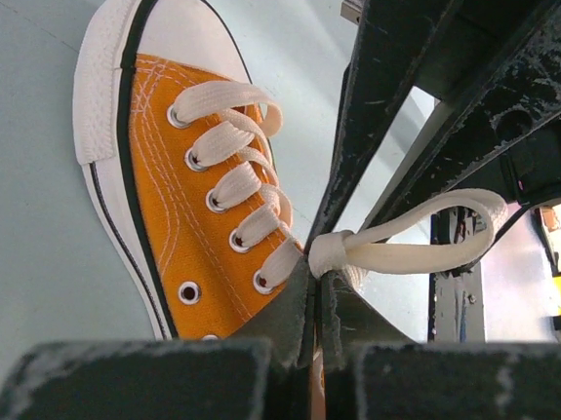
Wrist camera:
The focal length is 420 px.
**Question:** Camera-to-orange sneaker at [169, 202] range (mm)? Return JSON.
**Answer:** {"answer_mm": 153}

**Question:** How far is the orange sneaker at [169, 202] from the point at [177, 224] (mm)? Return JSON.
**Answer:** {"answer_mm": 8}

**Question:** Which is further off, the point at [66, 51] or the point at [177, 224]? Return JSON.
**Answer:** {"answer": "point at [66, 51]"}

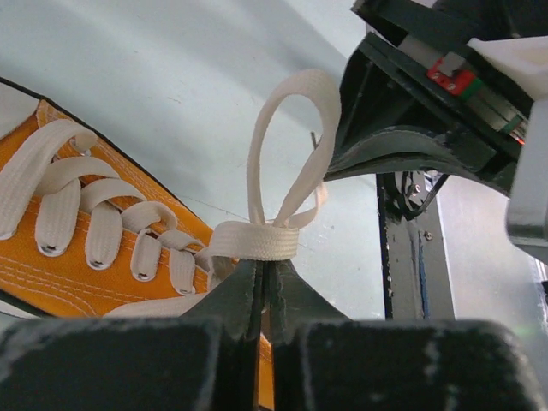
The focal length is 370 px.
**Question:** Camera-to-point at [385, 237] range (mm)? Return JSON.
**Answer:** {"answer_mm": 370}

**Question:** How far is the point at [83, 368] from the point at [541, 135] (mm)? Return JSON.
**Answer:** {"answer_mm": 110}

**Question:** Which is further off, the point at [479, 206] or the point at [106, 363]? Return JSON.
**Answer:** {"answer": "point at [479, 206]"}

